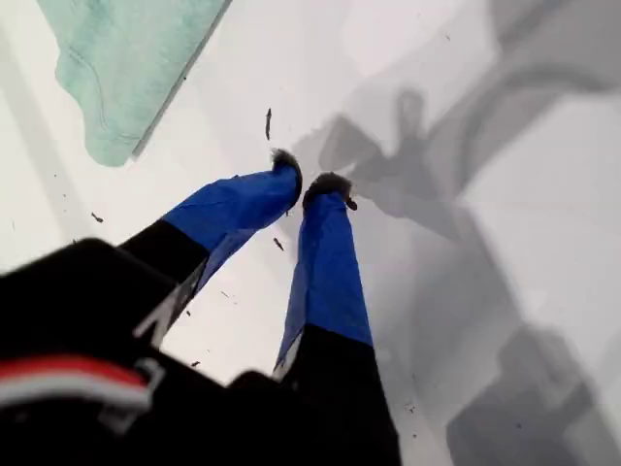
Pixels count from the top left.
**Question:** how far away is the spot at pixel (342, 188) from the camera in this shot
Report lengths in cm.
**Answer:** approx. 15.3 centimetres

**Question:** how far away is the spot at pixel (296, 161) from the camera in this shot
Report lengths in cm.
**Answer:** approx. 16.2 centimetres

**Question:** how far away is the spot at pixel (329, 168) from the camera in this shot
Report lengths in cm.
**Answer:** approx. 15.4 centimetres

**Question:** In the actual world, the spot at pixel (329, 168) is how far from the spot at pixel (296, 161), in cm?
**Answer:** approx. 1.4 centimetres

